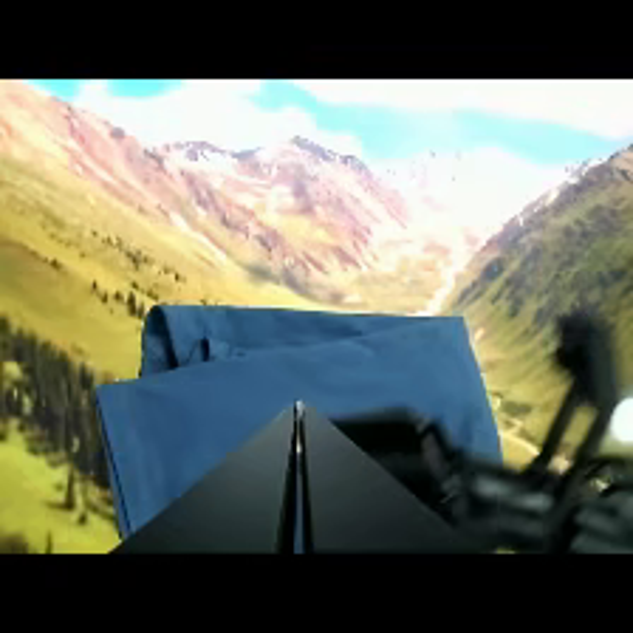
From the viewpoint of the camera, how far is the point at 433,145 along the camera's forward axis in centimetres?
72.3

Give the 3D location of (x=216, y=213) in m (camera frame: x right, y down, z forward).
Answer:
(-0.072, -0.104, 0.616)

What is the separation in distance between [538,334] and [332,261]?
0.23 meters

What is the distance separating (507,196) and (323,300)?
10.23 inches

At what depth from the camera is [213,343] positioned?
558 mm

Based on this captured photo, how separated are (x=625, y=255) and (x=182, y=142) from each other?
0.50m

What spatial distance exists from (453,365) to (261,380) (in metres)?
0.18

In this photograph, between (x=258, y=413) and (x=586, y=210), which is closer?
(x=258, y=413)

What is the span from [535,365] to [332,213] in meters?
0.25

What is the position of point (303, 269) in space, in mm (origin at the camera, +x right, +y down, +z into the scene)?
(8, -53, 622)

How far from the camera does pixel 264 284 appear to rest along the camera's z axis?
0.61 metres

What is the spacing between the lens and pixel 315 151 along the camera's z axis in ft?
2.21

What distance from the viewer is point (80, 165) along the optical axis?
1.934 feet

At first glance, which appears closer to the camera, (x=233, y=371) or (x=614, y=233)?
(x=233, y=371)

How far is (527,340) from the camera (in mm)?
679

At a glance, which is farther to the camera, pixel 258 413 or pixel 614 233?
pixel 614 233

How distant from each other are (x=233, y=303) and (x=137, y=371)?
0.10m

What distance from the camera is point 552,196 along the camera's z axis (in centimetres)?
75.2

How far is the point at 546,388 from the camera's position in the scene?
66.8 cm

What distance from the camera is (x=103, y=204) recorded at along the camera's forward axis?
22.99 inches

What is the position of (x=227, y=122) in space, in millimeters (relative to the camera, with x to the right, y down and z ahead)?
(-65, -196, 651)
